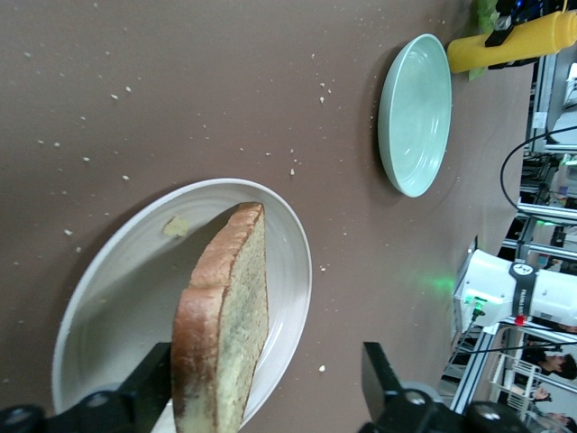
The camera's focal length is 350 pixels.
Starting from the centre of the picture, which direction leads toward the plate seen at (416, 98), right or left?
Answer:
right
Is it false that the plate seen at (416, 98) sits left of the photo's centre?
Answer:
yes
